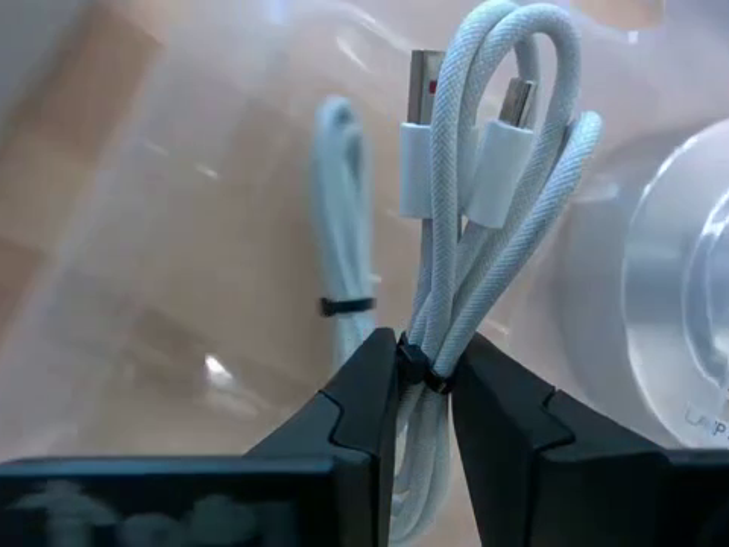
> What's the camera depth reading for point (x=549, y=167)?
3.4 in
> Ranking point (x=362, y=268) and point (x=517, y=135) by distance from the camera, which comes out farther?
point (x=362, y=268)
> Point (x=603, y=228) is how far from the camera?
6.6 in
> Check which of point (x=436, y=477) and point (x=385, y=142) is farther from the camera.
point (x=385, y=142)
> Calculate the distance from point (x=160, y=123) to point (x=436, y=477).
5.1 in
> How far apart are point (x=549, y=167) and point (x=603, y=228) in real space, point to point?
3.7 in
